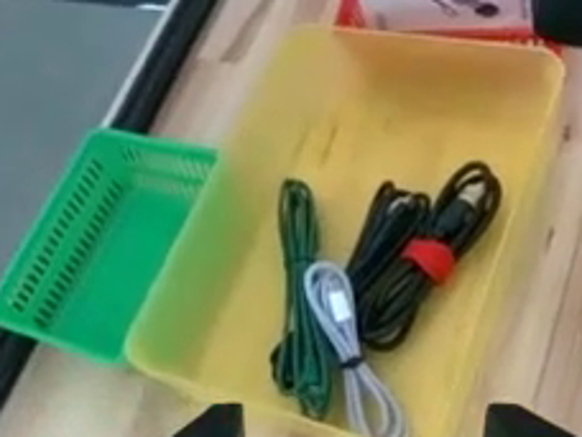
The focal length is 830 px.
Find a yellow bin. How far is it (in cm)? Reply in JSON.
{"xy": [376, 108], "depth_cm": 57.9}
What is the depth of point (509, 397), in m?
0.461
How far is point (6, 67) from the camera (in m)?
2.060
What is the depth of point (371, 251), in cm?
49.8
